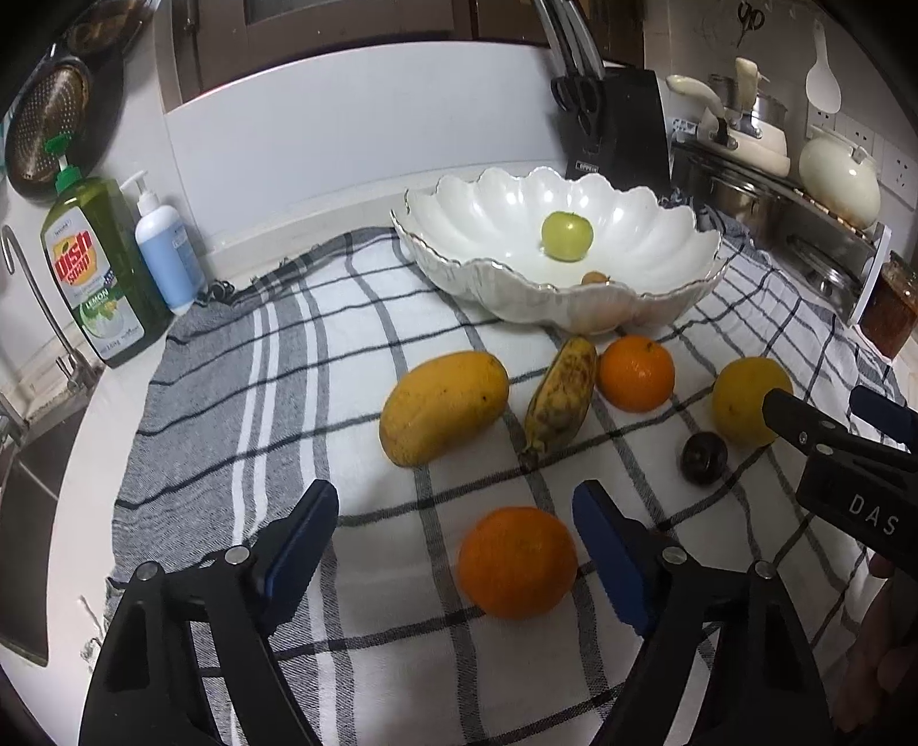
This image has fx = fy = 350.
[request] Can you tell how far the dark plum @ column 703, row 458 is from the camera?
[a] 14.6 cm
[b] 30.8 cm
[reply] [a]
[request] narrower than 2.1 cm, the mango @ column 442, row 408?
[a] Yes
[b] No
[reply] [b]
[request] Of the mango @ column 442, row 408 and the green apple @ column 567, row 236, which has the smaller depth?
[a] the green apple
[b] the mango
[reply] [b]
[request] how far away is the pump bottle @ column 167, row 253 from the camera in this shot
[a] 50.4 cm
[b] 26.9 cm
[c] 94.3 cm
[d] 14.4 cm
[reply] [b]
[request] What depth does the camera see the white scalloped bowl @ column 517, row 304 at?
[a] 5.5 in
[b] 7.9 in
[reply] [b]
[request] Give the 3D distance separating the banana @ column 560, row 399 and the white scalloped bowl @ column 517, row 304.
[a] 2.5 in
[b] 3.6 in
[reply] [a]
